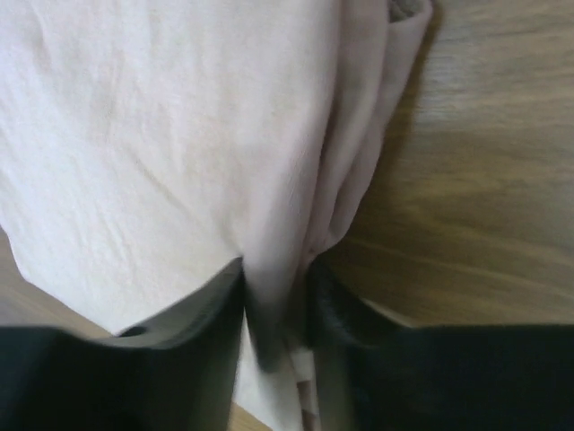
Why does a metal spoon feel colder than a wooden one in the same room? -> Metal conducts heat away from your hand faster than wood does.
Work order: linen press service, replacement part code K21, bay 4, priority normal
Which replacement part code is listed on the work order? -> K21
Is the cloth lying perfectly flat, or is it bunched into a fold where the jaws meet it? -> Bunched into a fold
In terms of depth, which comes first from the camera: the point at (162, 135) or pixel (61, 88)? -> The point at (162, 135)
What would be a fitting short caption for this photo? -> Gripper pinching pale fabric
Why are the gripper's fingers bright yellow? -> They aren't yellow; the gripper's fingers are black.
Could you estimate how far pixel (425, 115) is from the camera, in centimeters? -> 10.7 cm
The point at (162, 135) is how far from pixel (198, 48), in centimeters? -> 4.3 cm
